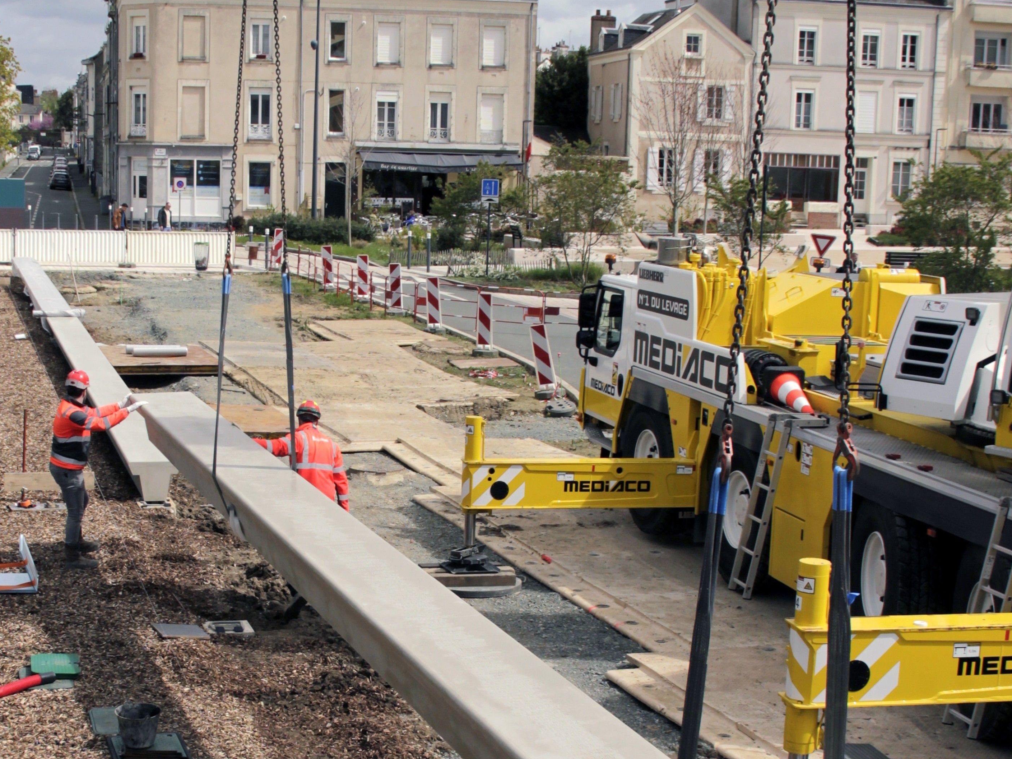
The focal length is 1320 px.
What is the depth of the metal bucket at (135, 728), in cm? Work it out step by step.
Edges: (137, 702), (137, 748)
Real size ≈ 23.6 cm
Size in pixels = 748 − 702 = 46 px
Distance = focal length × real size / size in pixels = 1320 × 23.6 / 46 = 677.2 cm
